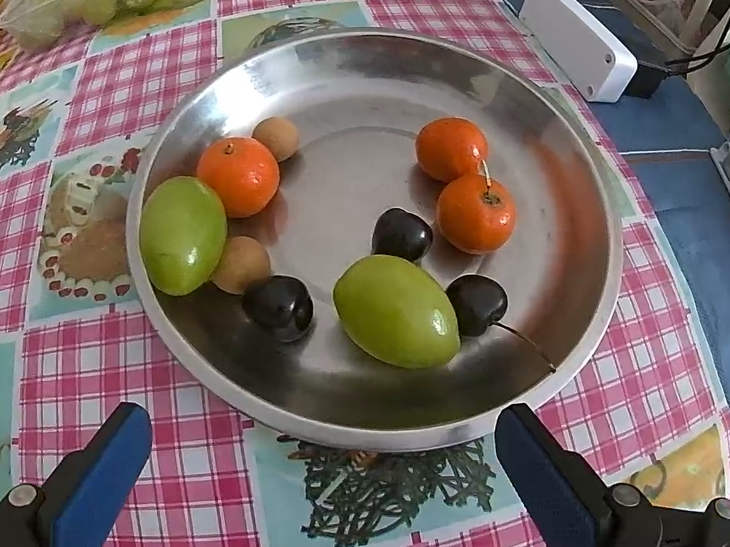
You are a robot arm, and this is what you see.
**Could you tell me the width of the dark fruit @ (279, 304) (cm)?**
approx. 2.8 cm

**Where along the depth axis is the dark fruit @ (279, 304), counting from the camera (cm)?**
approx. 16.1 cm

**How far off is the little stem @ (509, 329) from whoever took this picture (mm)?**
approx. 169 mm

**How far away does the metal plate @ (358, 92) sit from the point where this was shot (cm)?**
approx. 23.7 cm

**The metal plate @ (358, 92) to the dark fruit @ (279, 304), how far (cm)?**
approx. 15.3 cm

